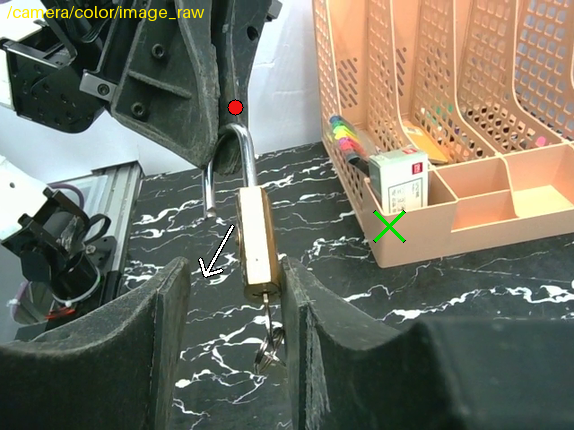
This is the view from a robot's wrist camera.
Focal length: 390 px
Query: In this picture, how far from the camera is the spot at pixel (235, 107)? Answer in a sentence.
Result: Measured from the camera, the spot at pixel (235, 107) is 0.157m away.
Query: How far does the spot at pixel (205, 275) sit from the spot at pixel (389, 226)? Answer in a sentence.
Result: The real-world distance between the spot at pixel (389, 226) and the spot at pixel (205, 275) is approximately 0.242m.
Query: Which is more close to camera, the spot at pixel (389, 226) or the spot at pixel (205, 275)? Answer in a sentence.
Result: When the spot at pixel (389, 226) and the spot at pixel (205, 275) are compared by distance to the camera, the closer is the spot at pixel (389, 226).
